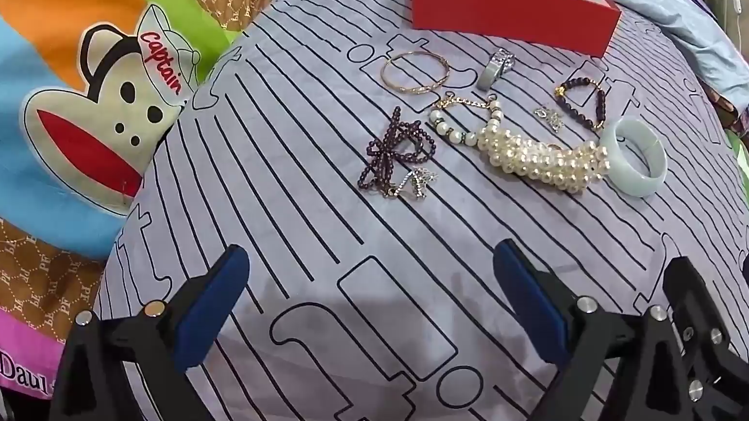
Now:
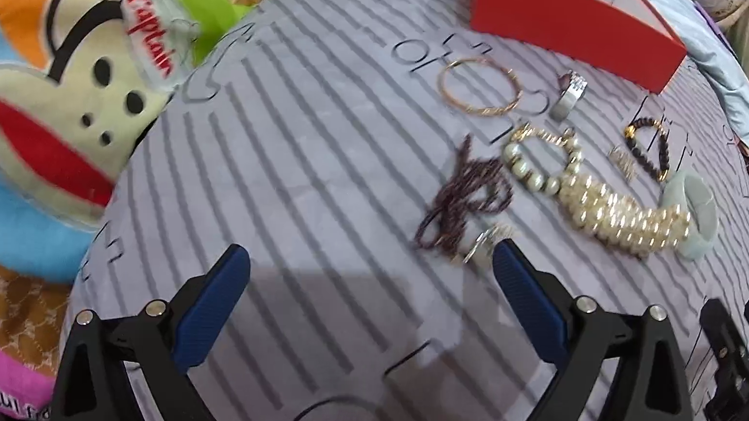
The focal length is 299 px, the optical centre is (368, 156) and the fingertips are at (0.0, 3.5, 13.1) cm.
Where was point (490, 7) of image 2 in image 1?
[426, 8]
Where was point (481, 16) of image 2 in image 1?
[420, 17]
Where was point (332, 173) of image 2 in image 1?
[299, 146]
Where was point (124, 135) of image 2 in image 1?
[148, 138]
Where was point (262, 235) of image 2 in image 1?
[254, 194]
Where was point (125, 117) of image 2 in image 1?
[148, 125]
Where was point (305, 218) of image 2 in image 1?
[282, 179]
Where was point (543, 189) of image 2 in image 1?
[463, 142]
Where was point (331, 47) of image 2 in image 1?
[299, 58]
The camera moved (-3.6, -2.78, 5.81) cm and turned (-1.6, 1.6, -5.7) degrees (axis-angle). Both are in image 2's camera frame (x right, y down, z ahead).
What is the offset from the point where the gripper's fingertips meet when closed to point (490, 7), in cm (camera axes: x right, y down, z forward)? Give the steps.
In image 1: (426, 8)
Lens distortion: too large to triangulate
Depth by eye: about 20.4 cm
Right of the camera: about 9.8 cm
Down from the camera: about -12.0 cm
From the fingertips = (right, down, depth) - fingertips = (9.8, -12.0, 20.4) - (0.0, 3.5, 13.1) = (9.8, -15.5, 7.3) cm
Between the fingers? no
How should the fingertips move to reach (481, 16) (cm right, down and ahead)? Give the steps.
In image 1: (420, 17)
Lens distortion: too large to triangulate
Depth by eye: about 21.3 cm
Right of the camera: about 9.3 cm
Down from the camera: about -11.5 cm
From the fingertips = (right, down, depth) - fingertips = (9.3, -11.5, 21.3) - (0.0, 3.5, 13.1) = (9.3, -15.0, 8.2) cm
Between the fingers? no
